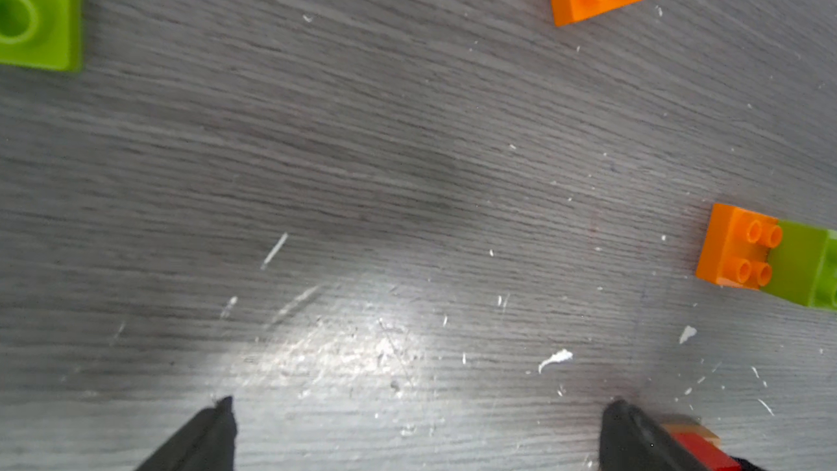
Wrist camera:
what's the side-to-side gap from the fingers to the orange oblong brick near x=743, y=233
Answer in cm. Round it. Probably 14cm to the right.
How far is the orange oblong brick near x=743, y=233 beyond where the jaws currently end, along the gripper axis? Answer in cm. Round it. I'd say 9cm.
